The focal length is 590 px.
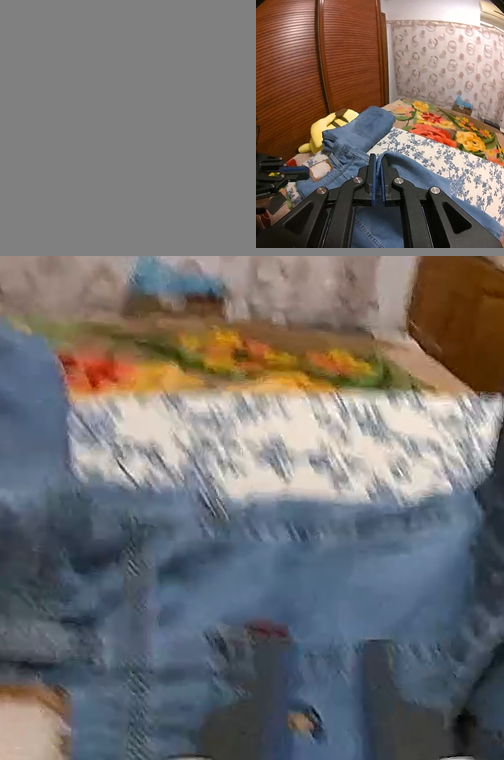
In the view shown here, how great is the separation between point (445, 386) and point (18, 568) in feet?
4.45

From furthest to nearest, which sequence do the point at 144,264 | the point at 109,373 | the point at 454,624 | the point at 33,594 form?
the point at 144,264, the point at 109,373, the point at 454,624, the point at 33,594

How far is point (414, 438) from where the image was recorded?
1.584ft

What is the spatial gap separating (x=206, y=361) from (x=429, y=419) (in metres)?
0.85

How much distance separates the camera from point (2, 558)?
0.675 ft

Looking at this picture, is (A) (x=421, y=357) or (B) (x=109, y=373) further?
(A) (x=421, y=357)

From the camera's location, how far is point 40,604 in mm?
214

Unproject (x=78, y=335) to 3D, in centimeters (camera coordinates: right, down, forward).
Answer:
(-42.1, -40.3, 132.8)

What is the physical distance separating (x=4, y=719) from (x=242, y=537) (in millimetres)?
131

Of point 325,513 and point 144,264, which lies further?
point 144,264

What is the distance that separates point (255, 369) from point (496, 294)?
3.543ft

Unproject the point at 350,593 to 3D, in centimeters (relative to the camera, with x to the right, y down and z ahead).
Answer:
(4.6, 4.0, 27.3)

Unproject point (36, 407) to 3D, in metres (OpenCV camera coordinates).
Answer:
(-0.138, -0.063, 0.355)

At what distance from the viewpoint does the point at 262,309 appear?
2184 mm

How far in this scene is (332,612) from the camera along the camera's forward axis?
0.26m

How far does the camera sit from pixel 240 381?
123.9 centimetres

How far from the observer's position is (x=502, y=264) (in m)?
1.80

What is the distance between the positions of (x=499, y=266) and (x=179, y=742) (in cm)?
205.8

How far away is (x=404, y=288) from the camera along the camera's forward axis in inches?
90.73

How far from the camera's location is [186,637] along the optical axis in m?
0.23

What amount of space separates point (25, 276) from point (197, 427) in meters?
1.77

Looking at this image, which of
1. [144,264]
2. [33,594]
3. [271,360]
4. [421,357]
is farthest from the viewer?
[144,264]

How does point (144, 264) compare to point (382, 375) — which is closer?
point (382, 375)
